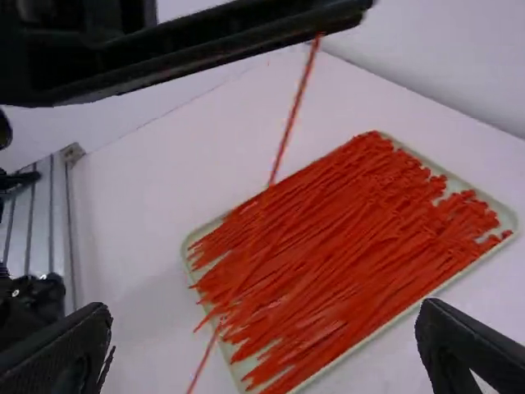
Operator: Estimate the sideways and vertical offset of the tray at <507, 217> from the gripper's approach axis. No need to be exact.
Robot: Move 29 centimeters to the right and 11 centimeters down.
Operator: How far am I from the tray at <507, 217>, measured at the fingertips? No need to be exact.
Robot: I'd put it at 41 centimeters.
